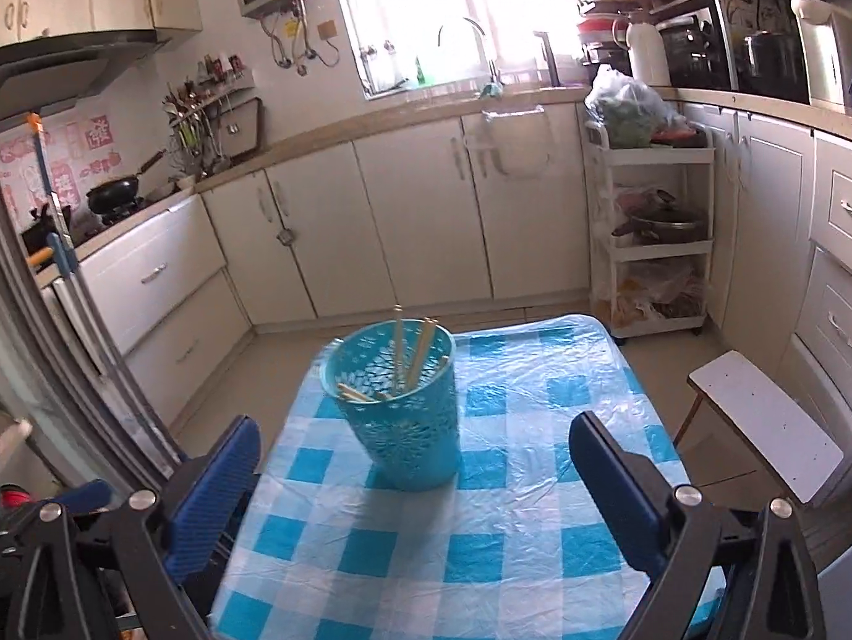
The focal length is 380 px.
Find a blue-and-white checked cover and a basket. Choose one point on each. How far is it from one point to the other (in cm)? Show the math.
Blue-and-white checked cover: pixel (496, 580), depth ~ 27.7 cm
Basket: pixel (410, 432), depth ~ 33.3 cm
Difference in the image plane ~ 15.5 cm
Depth difference = 33.3 - 27.7 = 5.6 cm
Distance = sqrt(difference in the image plane**2 + depth difference**2) = sqrt(15.5**2 + 5.6**2) = 16.5 cm
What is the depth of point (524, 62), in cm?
136.6
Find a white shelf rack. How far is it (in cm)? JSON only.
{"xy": [685, 172], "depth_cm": 93.2}
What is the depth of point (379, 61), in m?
1.488
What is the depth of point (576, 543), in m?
0.286
